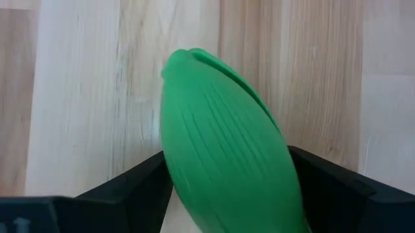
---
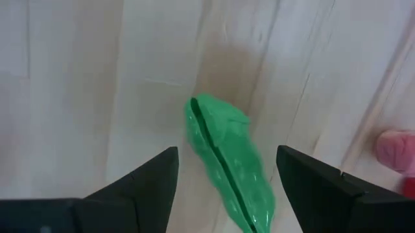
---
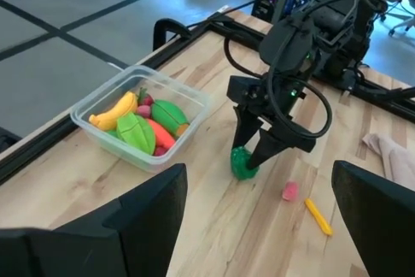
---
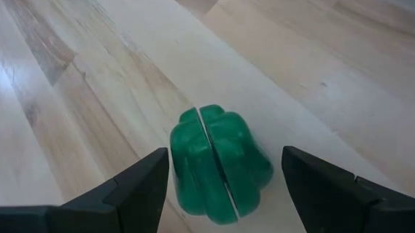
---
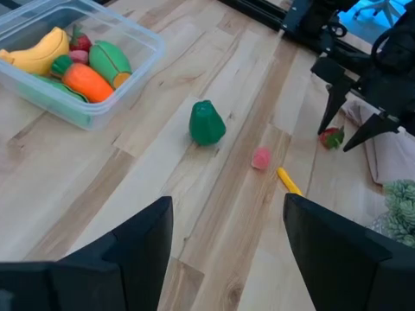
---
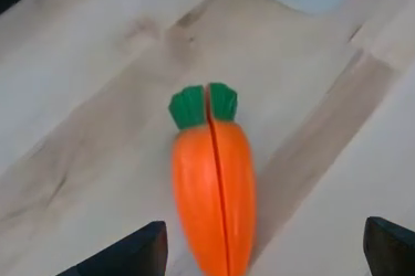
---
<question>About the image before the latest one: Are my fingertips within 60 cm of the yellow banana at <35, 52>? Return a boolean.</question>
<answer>True</answer>
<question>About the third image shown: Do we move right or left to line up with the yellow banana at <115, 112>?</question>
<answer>Left.</answer>
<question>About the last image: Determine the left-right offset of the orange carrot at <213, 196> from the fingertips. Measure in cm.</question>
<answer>Left by 1.7 cm.</answer>
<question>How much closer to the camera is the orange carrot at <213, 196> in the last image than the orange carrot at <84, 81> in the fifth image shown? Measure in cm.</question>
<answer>19.9 cm.</answer>
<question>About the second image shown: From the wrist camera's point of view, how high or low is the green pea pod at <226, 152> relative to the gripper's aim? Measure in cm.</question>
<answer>Up by 0.2 cm.</answer>
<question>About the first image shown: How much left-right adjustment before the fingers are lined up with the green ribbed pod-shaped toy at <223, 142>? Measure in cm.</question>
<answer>Left by 0.5 cm.</answer>
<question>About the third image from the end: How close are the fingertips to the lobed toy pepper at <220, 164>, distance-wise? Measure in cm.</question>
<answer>~1.8 cm.</answer>
